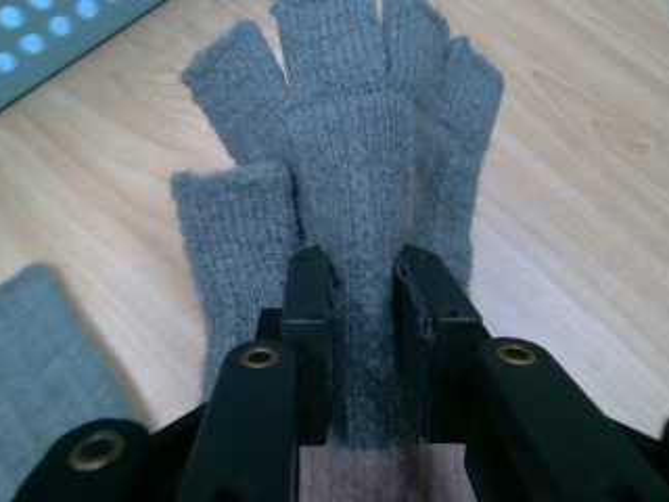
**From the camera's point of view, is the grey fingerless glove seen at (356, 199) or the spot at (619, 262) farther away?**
Probably the spot at (619, 262).

